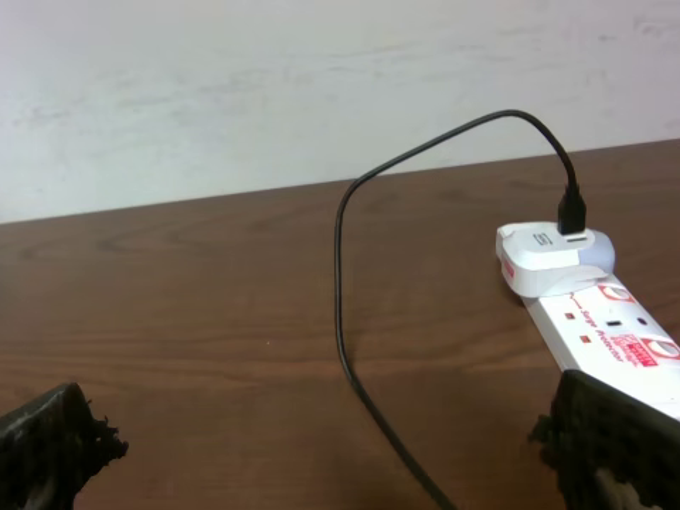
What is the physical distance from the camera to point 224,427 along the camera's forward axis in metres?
0.30

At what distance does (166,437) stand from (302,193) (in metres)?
0.38

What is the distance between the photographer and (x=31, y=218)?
2.167 ft

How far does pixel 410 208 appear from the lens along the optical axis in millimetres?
535

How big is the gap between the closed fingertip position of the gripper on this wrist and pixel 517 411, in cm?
23.6

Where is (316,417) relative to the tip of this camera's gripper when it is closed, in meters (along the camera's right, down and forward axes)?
(-0.009, 0.073, 0.209)

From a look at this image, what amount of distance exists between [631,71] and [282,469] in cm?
58.6

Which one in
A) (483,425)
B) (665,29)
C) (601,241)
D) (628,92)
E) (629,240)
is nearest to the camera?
(483,425)

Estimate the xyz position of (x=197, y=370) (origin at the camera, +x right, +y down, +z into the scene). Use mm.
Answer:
(-112, 90, 353)

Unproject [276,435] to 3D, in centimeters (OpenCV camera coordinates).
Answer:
(-4.1, 11.7, 29.5)

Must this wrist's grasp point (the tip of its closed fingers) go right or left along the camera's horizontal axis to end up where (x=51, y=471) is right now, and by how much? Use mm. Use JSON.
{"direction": "left", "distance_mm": 44}

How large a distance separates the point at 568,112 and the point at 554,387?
0.41m

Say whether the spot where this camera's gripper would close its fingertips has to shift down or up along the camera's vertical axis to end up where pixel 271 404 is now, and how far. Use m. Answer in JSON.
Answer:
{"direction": "down", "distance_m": 0.069}

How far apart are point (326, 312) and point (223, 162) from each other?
0.32 meters

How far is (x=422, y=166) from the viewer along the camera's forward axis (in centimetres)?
62.1

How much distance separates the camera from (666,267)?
0.40 meters

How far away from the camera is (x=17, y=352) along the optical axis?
1.309ft

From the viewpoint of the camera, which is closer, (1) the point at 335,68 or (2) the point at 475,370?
(2) the point at 475,370

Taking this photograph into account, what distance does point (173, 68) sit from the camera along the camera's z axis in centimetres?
55.1

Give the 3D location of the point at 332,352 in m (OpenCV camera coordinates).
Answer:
(-0.006, 0.074, 0.353)

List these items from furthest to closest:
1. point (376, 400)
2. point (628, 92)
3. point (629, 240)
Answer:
1. point (628, 92)
2. point (629, 240)
3. point (376, 400)

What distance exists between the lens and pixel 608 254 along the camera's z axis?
0.33 m

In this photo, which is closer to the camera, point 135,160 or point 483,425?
point 483,425

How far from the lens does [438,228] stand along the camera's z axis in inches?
19.27

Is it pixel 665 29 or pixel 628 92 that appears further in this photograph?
pixel 628 92

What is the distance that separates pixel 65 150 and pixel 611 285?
649 millimetres

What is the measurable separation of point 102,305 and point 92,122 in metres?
0.28
